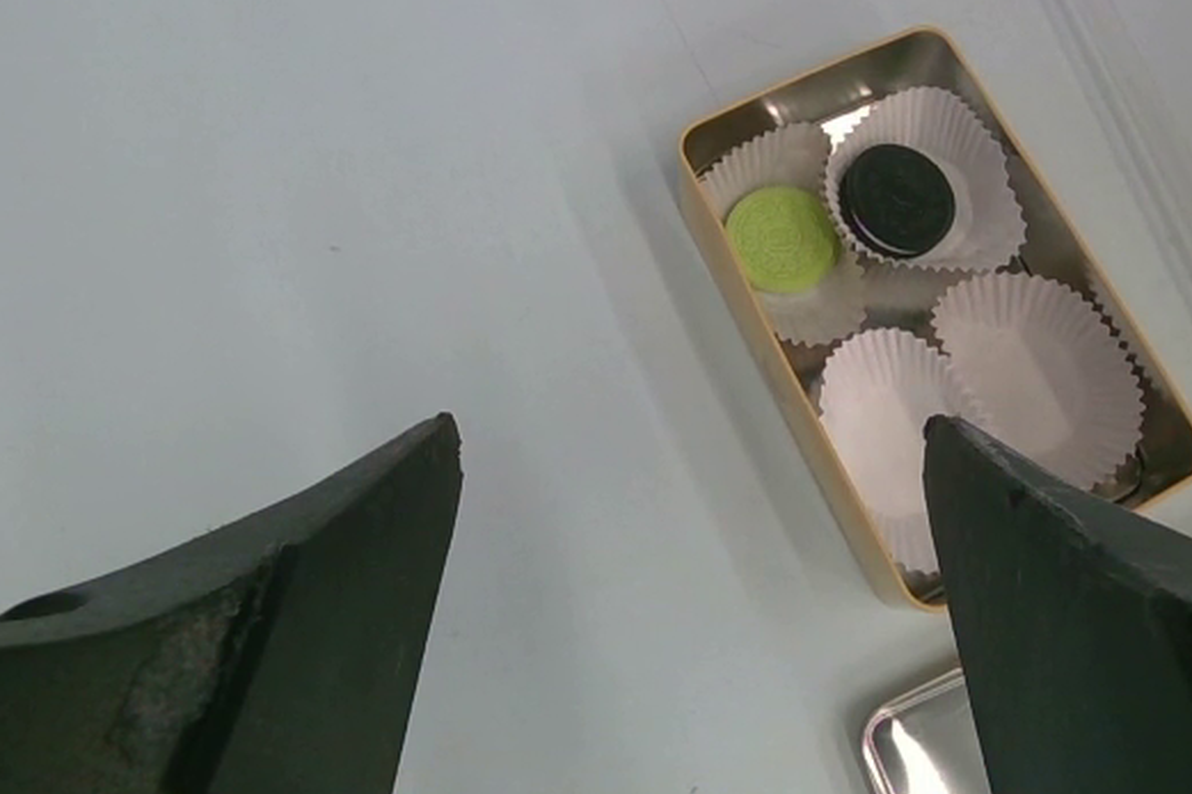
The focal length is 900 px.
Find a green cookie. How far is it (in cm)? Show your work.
Pixel: (781, 236)
Endpoints: (757, 187), (809, 290)
Size in pixels = sqrt((809 - 757)^2 + (290 - 187)^2) = 115 px
True size ≈ 4.7 cm
Depth = focal length * true size / size in pixels = 900 * 4.7 / 115 = 36.8 cm
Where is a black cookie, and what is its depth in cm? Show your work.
Pixel: (893, 195)
Endpoints: (855, 158), (937, 240)
Size in pixels = sqrt((937 - 855)^2 + (240 - 158)^2) = 116 px
True size ≈ 4.6 cm
Depth = focal length * true size / size in pixels = 900 * 4.6 / 116 = 35.7 cm
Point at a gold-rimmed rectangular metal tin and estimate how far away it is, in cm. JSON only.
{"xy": [863, 67], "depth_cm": 34.8}
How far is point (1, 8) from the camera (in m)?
0.405
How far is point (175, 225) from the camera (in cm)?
37.4
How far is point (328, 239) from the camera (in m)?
0.371
